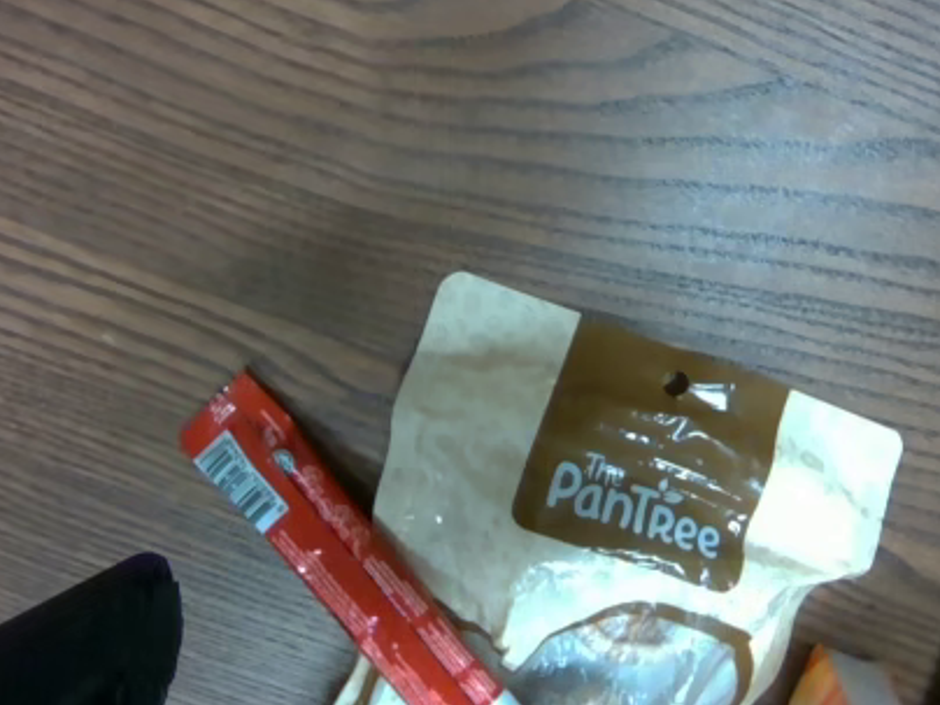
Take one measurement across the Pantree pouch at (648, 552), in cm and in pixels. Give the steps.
True size ≈ 13.3 cm
Endpoints: (387, 460), (795, 604)
Size in pixels = √((795 - 387)² + (604 - 460)²) = 433 px
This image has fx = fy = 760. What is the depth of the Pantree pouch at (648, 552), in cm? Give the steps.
Distance from the camera = focal length × true size / size in pixels = 760 × 13.3 / 433 = 23.3 cm
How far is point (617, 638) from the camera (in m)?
0.226
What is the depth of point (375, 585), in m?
0.225
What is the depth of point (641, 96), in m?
0.225
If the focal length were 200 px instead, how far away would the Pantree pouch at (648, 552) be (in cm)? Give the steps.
Distance from the camera = focal length × true size / size in pixels = 200 × 13.3 / 433 = 6.1 cm
